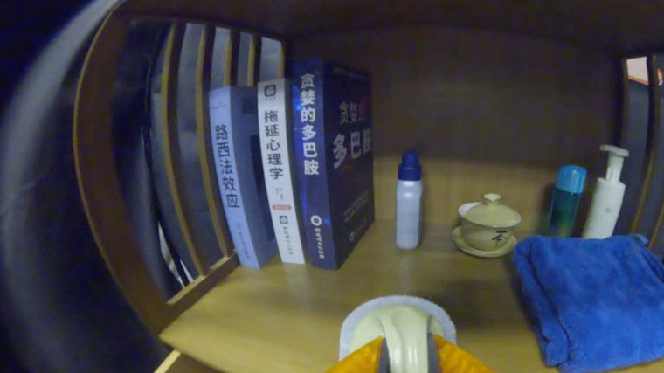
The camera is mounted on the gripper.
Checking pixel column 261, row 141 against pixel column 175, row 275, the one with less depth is pixel column 261, row 141.
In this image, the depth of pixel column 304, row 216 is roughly 0.32 m.
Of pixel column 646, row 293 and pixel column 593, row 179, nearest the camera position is pixel column 646, row 293.
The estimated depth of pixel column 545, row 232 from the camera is 0.36 m.
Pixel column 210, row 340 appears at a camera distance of 0.22 m.
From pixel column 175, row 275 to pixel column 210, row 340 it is 0.48 m.
